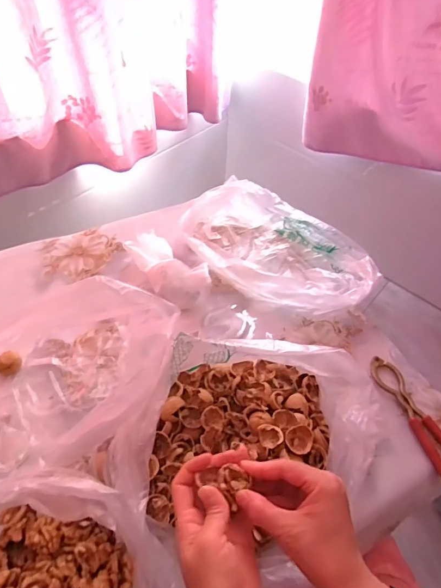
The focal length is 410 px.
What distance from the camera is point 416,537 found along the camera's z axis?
0.914 meters

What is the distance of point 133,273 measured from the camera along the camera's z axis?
0.671 meters

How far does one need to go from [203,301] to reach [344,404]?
282 mm

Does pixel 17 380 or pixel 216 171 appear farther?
pixel 216 171

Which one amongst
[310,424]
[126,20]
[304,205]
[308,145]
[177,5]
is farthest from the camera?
[304,205]

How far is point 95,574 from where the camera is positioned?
0.401 m

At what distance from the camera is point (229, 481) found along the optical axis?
1.238 ft

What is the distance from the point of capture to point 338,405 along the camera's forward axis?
48.3cm

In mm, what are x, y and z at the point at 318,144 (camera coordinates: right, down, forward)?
(299, -456, 1222)

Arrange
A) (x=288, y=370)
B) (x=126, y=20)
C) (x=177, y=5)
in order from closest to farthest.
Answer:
(x=288, y=370), (x=126, y=20), (x=177, y=5)

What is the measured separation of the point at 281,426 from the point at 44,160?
2.908 ft

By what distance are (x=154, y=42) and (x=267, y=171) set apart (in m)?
0.707

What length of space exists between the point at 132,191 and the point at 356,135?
2.685 feet

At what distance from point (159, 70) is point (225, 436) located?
1.028 meters

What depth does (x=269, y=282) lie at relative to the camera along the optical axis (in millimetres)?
641

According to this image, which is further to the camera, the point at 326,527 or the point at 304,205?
the point at 304,205

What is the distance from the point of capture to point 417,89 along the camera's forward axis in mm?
998

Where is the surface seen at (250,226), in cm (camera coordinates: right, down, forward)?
(5.8, -12.7, 76.6)

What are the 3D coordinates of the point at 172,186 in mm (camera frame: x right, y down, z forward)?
(-179, -409, 1546)

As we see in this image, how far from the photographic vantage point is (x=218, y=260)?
671mm

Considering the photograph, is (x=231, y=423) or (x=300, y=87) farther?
(x=300, y=87)

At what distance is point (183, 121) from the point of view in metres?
1.222

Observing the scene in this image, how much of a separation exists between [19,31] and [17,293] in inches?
22.42
